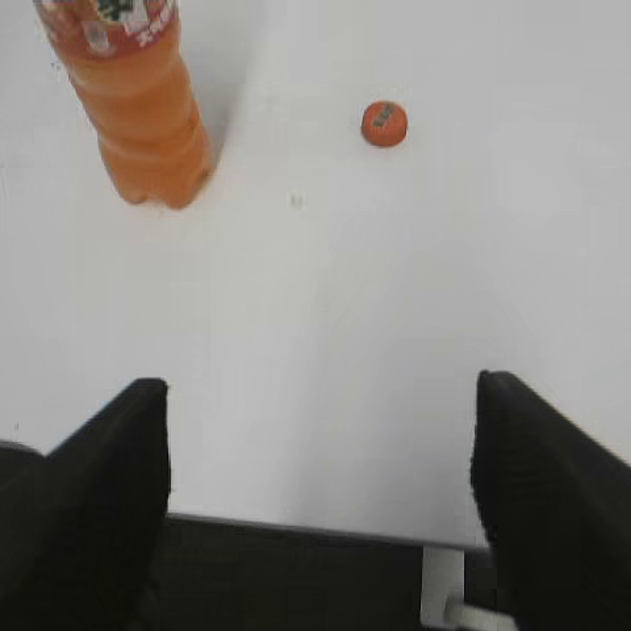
Please say if the bottle at (143,118) is on the left or right of the tool.
left

Hey, is the hand aimed at the cap at (383,124) to within about 3 cm? Reply YES or NO.
NO

What's the vertical misalignment between the gripper heading and the bottle at (143,118), seen in the wrist cam?
up 2.0 cm

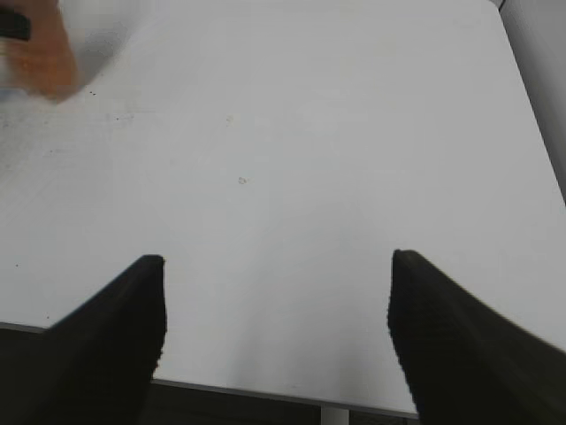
Please say if the bottle at (40,49) is on the left or right of the tool.
left

What's the vertical misalignment between the gripper heading and the bottle at (40,49), seen in the wrist cam?
up 2.8 cm

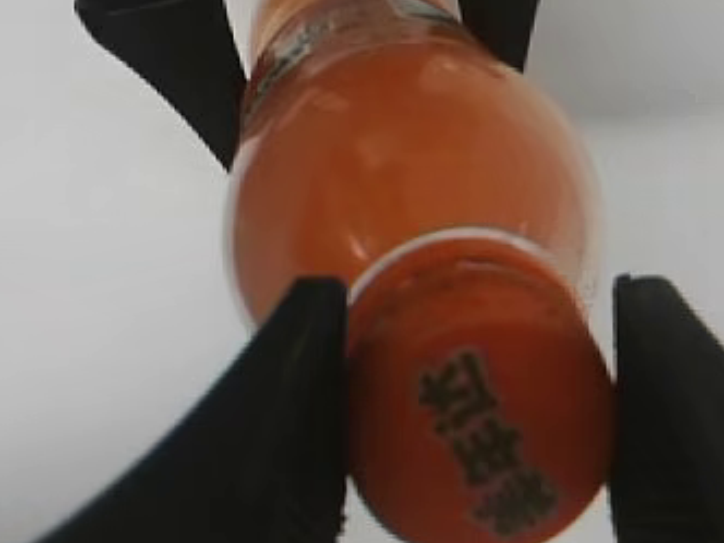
Please say if the bottle at (402,140) is on the left or right of the tool.
left

What's the vertical misalignment between the gripper heading and the bottle at (402,140), seen in the wrist cam?
up 1.6 cm

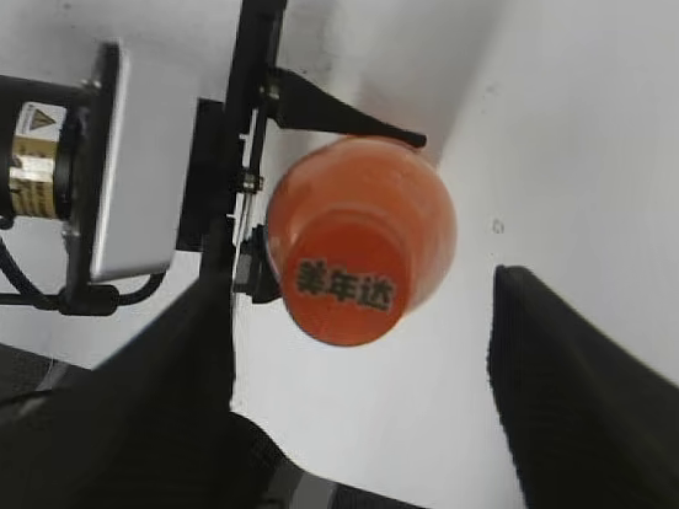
What's the vertical misalignment between the gripper heading and the cap at (343,280), seen in the wrist cam?
up 0.6 cm

